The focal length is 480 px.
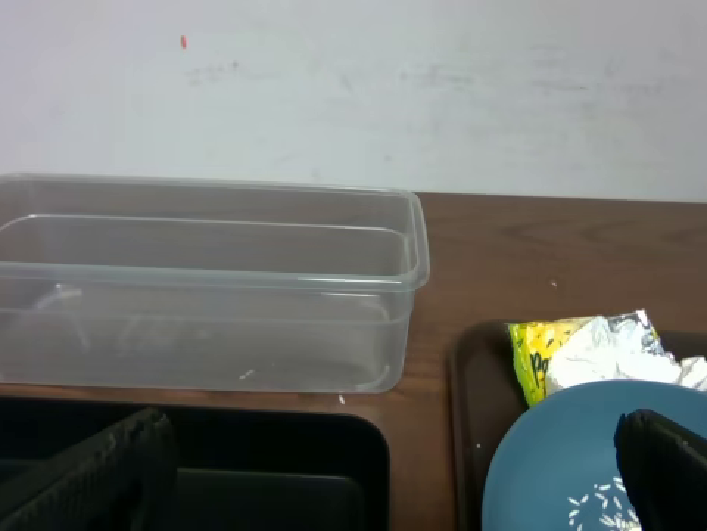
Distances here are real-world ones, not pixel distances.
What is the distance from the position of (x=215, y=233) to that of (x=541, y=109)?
40.8cm

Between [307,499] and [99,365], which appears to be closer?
[307,499]

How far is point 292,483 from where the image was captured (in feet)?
0.868

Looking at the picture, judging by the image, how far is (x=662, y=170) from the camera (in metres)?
0.589

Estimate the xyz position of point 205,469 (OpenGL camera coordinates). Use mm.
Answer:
(-82, -114, -273)

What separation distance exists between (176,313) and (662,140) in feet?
1.958

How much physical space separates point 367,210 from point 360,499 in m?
0.205

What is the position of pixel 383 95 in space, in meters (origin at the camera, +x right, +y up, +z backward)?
(0.036, 0.200, -0.559)

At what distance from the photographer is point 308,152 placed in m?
0.598

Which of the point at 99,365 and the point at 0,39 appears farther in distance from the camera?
the point at 0,39

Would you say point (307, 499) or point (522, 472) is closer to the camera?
point (522, 472)

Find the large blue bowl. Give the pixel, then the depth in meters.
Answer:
(567,441), 0.253 meters

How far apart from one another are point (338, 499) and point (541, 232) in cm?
39.0

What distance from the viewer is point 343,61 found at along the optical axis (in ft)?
1.781

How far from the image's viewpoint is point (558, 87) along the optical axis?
544 millimetres

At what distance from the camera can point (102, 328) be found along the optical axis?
0.302 m

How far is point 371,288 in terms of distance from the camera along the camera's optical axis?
26.7cm

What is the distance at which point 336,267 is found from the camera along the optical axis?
39.8 centimetres
